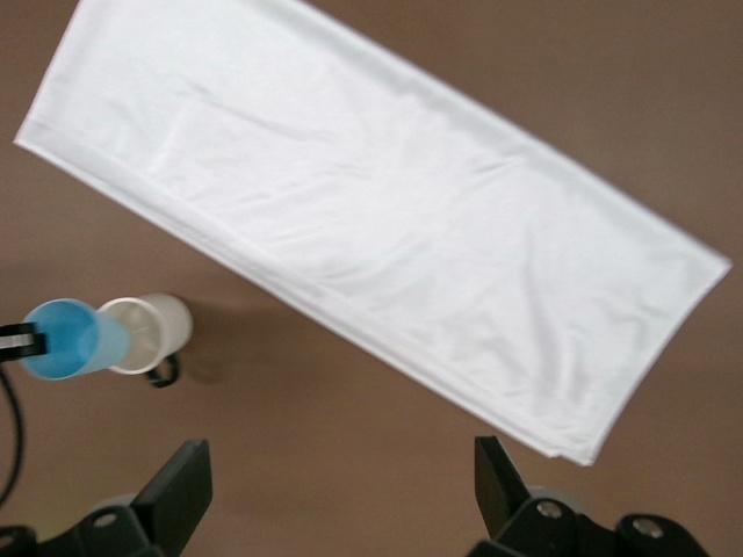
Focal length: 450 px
Q1. Before grasping the blue cup @ [62, 337], does the gripper need to go left?
A1. yes

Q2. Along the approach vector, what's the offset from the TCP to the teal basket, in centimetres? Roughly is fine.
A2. not in this picture

Q3. Find the white mug and give the pixel.
A3. [149, 332]

